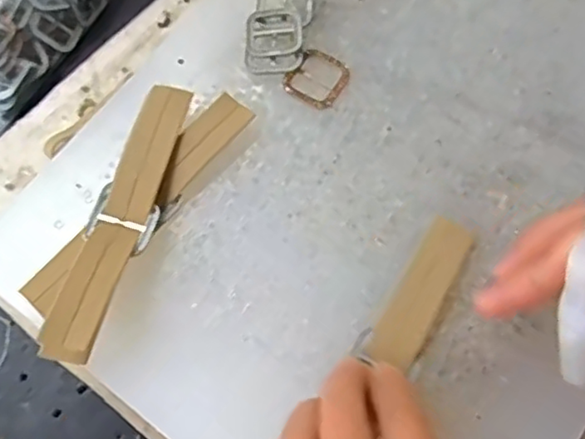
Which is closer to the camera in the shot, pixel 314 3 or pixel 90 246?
pixel 90 246

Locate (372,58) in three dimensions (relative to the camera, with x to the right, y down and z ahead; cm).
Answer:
(4.0, -8.0, 31.1)

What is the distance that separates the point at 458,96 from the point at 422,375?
13.4 centimetres

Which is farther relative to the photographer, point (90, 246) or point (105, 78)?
point (105, 78)

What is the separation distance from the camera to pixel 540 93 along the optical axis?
0.985 ft

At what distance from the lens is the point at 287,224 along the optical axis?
283 mm

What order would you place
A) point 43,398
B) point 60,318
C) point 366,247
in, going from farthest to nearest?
point 43,398 > point 366,247 > point 60,318

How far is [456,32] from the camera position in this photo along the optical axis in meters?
0.315

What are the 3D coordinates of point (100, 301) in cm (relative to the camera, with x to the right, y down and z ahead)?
(-7.8, 3.3, 25.3)

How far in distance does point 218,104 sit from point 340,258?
9.3cm

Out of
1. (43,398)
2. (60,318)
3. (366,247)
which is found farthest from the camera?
(43,398)

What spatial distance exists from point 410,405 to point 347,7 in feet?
0.670

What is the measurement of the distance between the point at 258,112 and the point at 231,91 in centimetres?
1.9

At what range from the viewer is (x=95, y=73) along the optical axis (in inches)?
13.31

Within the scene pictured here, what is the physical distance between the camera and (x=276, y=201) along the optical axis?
28.7 cm

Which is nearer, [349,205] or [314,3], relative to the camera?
[349,205]

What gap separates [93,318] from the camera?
24.8cm

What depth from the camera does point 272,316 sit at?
0.880 ft

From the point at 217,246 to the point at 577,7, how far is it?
217 millimetres

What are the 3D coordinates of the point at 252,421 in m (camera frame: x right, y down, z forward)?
(-0.016, 0.082, 0.252)

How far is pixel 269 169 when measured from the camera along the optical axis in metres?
0.292

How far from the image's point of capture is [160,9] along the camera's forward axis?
35.0cm

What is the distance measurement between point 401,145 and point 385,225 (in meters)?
0.041
